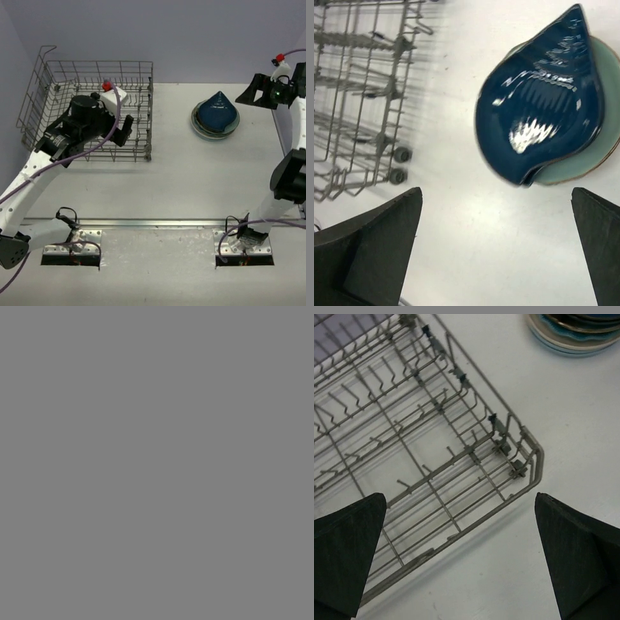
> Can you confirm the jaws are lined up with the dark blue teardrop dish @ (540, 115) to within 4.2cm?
no
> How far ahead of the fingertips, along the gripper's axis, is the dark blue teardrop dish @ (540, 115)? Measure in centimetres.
15.6cm
